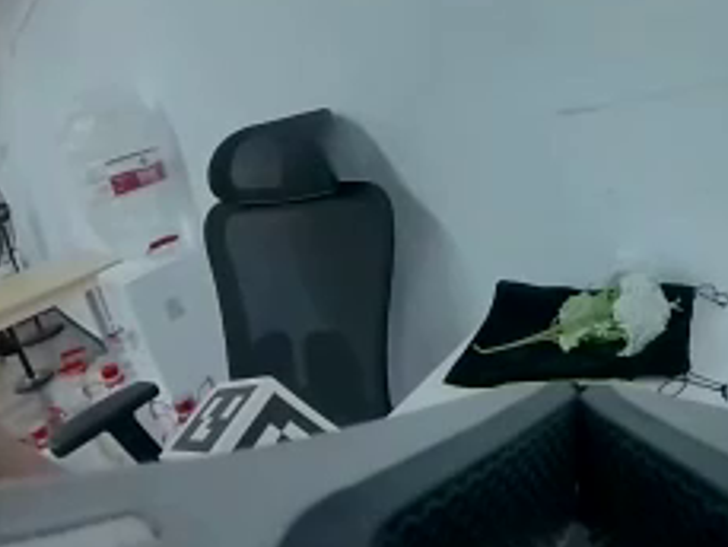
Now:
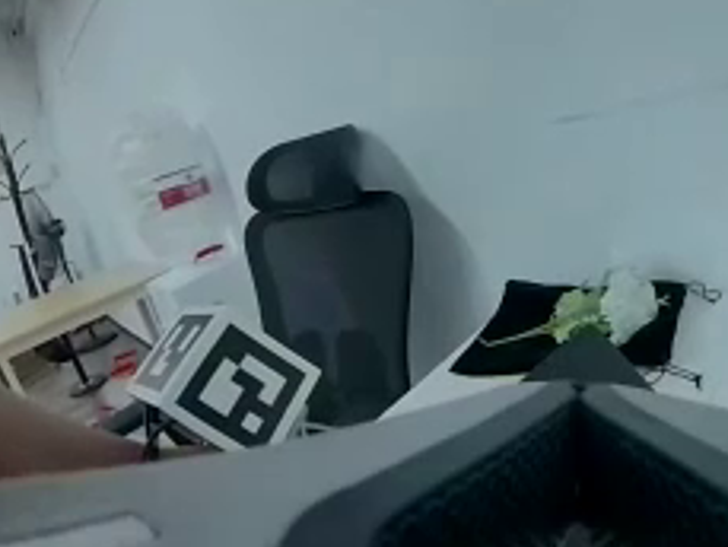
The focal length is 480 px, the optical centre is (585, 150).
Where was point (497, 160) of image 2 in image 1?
[492, 152]
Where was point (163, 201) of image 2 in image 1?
[115, 187]
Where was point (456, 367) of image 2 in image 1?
[451, 374]
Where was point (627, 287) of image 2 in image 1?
[640, 292]
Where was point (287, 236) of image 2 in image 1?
[251, 228]
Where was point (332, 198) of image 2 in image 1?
[304, 188]
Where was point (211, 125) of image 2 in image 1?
[169, 106]
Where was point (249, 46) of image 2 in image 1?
[216, 20]
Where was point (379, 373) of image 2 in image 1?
[354, 378]
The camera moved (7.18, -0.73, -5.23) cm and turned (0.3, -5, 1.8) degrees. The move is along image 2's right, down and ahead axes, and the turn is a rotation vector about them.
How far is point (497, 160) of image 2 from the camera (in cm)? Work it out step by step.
Same point in image 1: (492, 152)
Lens distortion: small
Corrected for the turn = (492, 152) rotated by (-0.3, 5, -1.8) degrees = (535, 157)
Shift in x = 535 − 497 = 38 px
Pixels from centre = 535 − 585 = -50 px
Depth = (focal length × move right − pixels from centre × move ahead) ÷ shift = (480 × 7.18 − (-50) × (-5.23)) ÷ 38 = (3446.4 − 261.5) ÷ 38 = 3184.9 ÷ 38 = 83.8 cm
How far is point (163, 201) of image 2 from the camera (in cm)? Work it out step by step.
Same point in image 1: (115, 187)
Lens distortion: too large to triangulate
Depth by eye ≈ 114.4 cm
